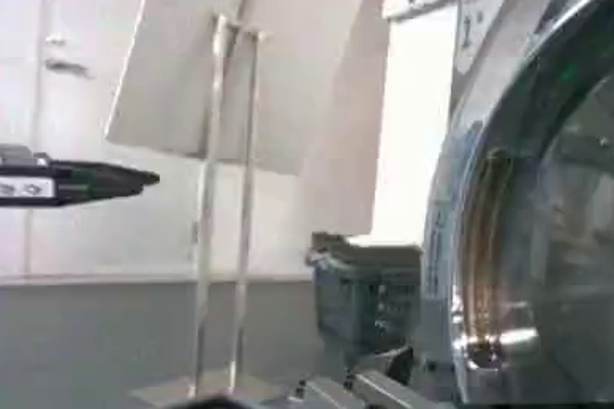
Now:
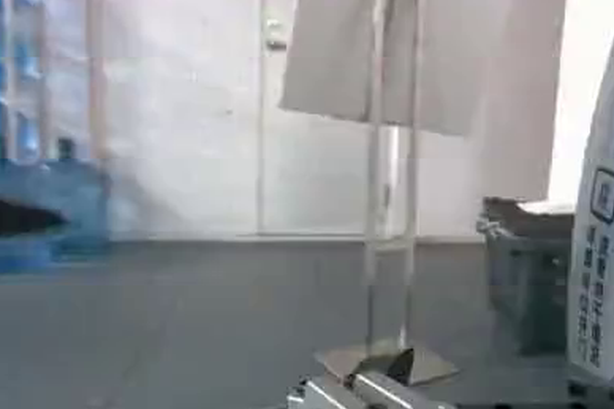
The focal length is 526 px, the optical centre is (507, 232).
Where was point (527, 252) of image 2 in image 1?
[356, 280]
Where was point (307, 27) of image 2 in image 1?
[143, 68]
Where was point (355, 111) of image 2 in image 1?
[189, 148]
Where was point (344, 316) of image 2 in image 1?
[157, 354]
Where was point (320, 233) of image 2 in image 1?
[111, 273]
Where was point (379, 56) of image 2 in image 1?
[217, 100]
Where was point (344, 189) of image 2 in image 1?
[143, 224]
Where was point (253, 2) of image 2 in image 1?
[31, 14]
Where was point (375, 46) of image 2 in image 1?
[214, 91]
